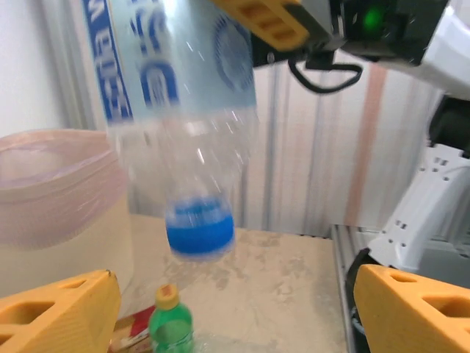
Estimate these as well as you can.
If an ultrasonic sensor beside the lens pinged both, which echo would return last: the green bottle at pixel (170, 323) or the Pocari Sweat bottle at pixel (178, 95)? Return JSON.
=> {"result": "the green bottle"}
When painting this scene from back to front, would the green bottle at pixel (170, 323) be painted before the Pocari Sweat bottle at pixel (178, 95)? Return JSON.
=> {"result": "yes"}
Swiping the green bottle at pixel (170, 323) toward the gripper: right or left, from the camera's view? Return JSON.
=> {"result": "right"}
